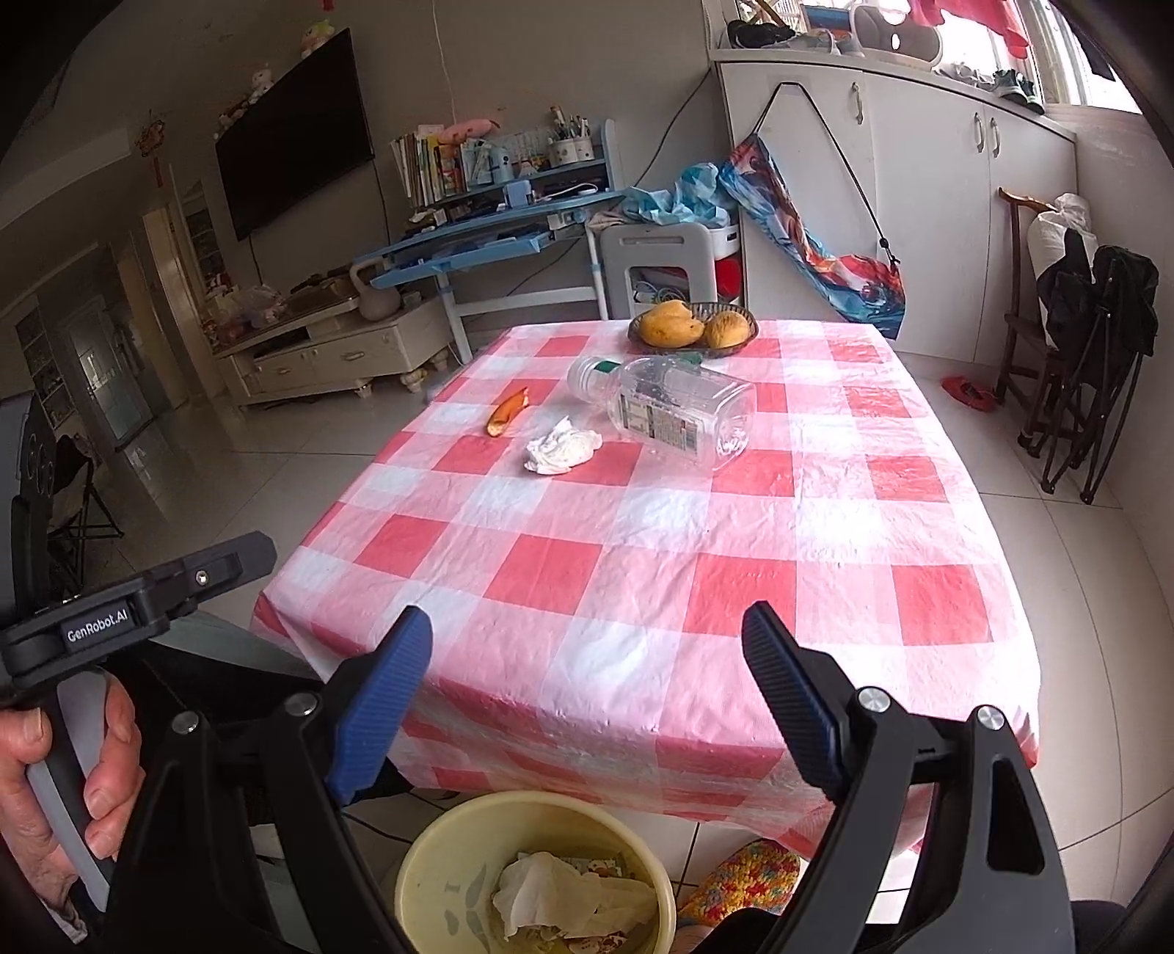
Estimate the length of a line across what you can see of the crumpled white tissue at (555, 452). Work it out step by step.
True size ≈ 5.8 cm
Edge pixels: (529, 471), (591, 429)
Apparent size = √((591 - 529)² + (471 - 429)²) = 75 px
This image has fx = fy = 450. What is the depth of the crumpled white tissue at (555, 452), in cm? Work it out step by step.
Depth = focal length × true size / apparent size = 450 × 5.8 / 75 = 34.8 cm
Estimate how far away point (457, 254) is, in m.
1.027
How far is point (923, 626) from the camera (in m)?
0.170
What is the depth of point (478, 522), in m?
0.298
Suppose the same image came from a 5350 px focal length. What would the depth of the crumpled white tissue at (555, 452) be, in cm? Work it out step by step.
Depth = focal length × true size / apparent size = 5350 × 5.8 / 75 = 413.7 cm
